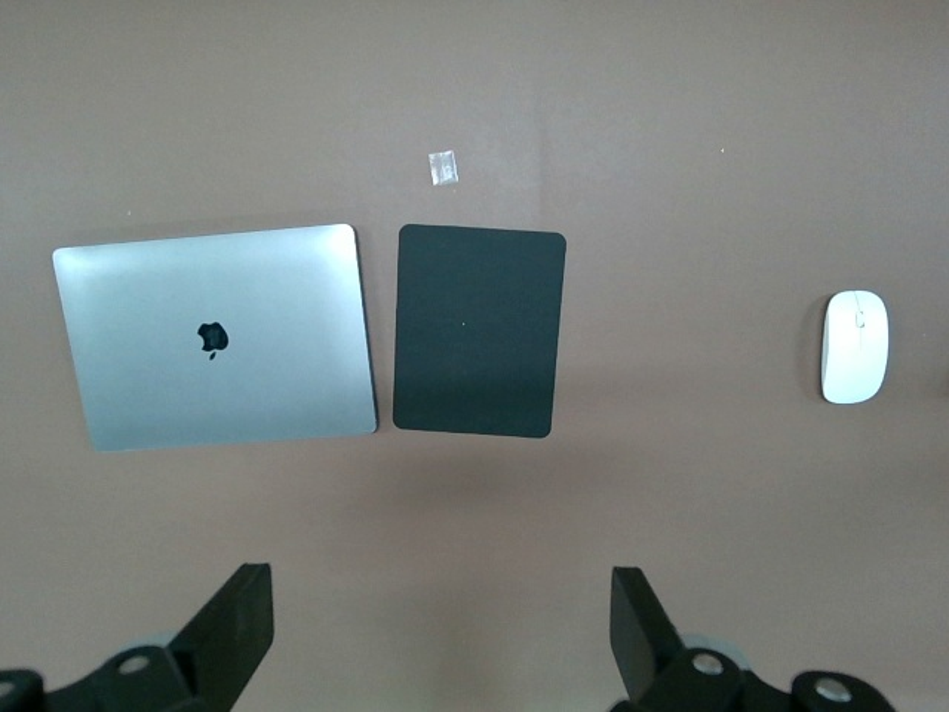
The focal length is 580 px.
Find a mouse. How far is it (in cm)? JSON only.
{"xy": [856, 346], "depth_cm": 55.1}
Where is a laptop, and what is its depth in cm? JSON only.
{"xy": [218, 337], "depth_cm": 57.6}
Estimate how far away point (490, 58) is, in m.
0.528
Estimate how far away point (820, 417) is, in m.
0.585
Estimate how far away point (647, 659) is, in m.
0.114
